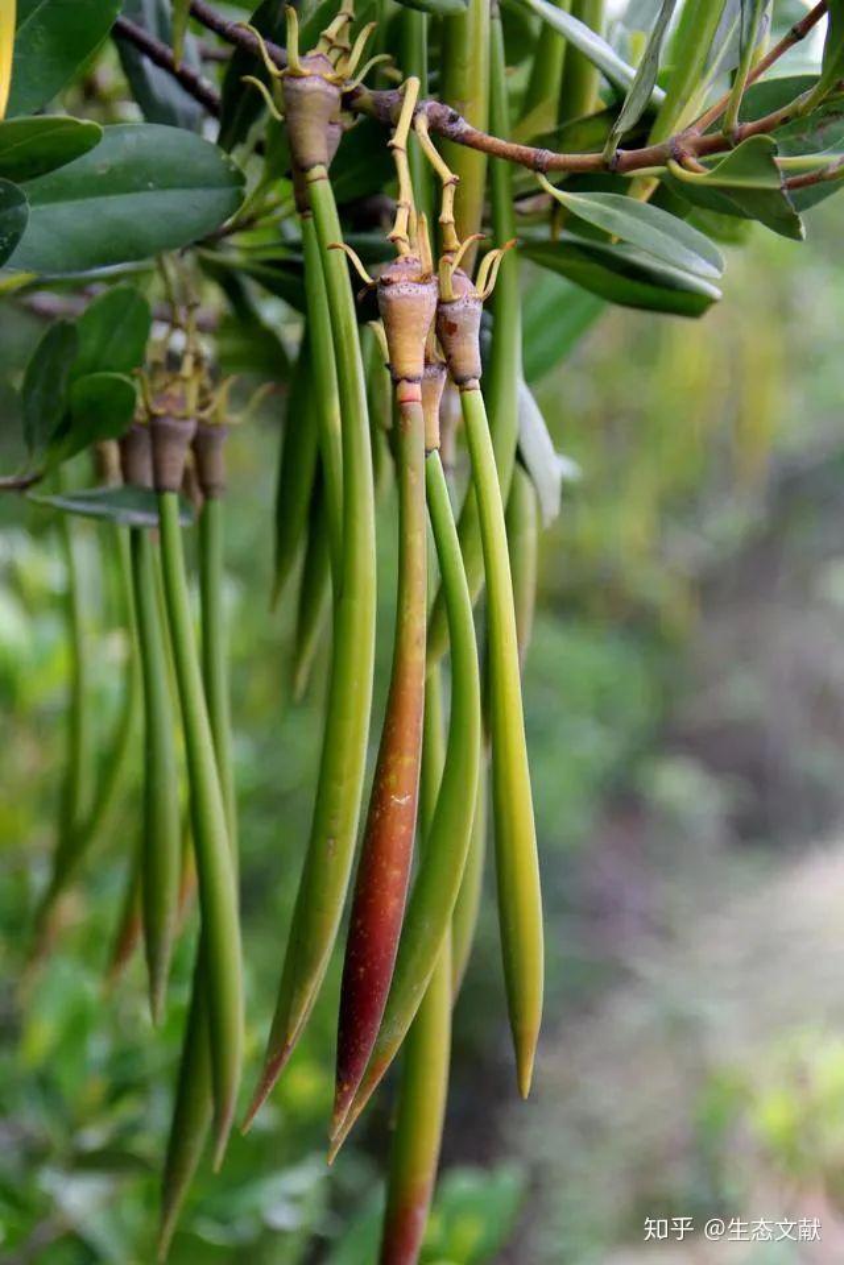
Quick check: width of the green leaf located at column 127, row 200?
(A) 6.7 cm
(B) 3.4 cm
-> B
From end to end, how long is the brown fruit cap located at column 406, row 315?
-> 2.7 cm
To grasp the brown fruit cap located at column 406, row 315, what opening width is needed?
-> 1.1 cm
Which of the twig located at column 169, row 63 and the red-tinged propagule located at column 401, row 702 is at the greater distance from the camera?
(A) the red-tinged propagule
(B) the twig
-> B
Can you see whether the green leaf located at column 127, row 200 or the brown fruit cap located at column 406, row 315 is farther from the camera?
(A) the brown fruit cap
(B) the green leaf
-> B
